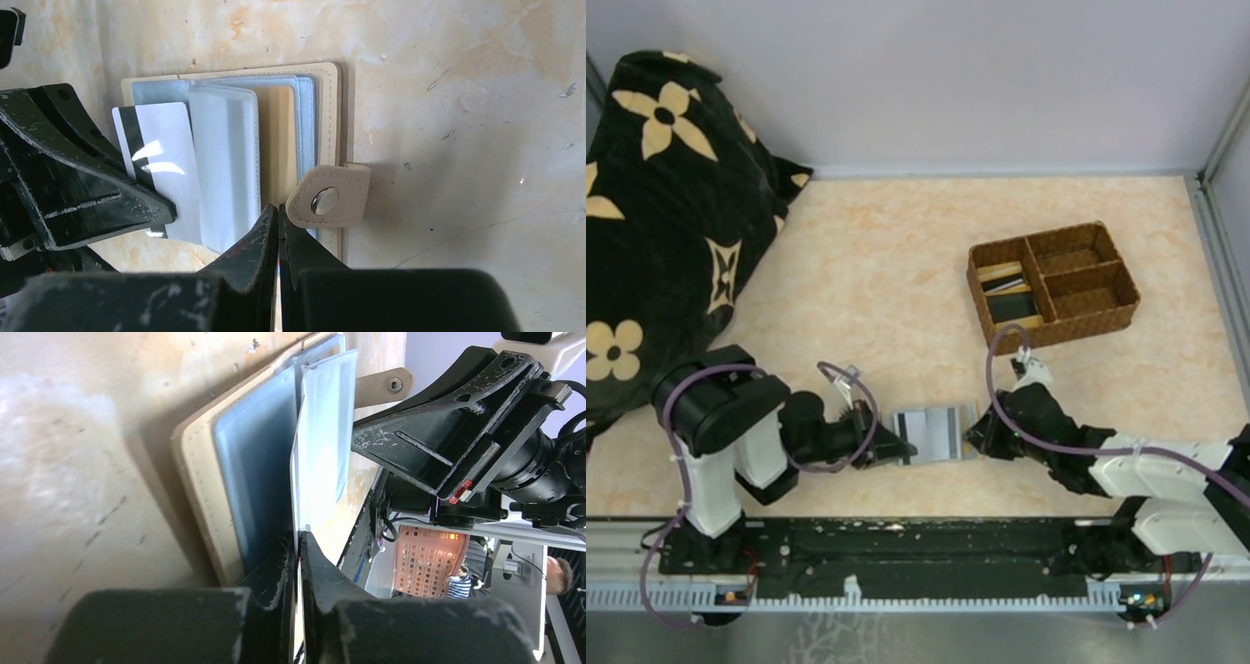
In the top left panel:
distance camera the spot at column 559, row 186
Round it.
10 centimetres.
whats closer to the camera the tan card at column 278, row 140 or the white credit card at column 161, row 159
The tan card.
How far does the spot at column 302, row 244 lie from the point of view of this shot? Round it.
10 centimetres.
